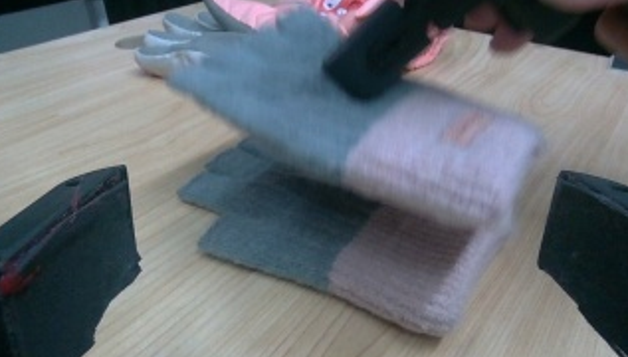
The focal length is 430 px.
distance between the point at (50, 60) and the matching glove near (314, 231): 14 in.
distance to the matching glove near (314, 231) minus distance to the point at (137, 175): -2 in.
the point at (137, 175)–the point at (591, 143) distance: 11 in.
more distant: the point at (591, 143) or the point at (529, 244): The point at (591, 143).
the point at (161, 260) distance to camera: 8 in.
